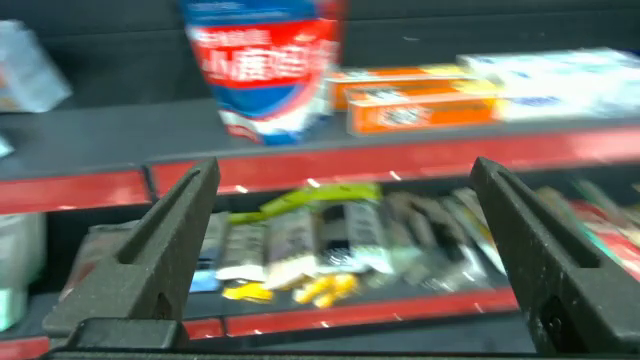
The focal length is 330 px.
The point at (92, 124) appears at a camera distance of 46 cm.
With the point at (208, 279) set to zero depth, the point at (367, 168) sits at -30 cm.
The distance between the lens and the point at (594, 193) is 88 cm.
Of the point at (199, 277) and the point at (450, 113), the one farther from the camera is the point at (199, 277).
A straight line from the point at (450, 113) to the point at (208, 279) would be 57 cm long.
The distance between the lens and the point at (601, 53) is 45 cm.
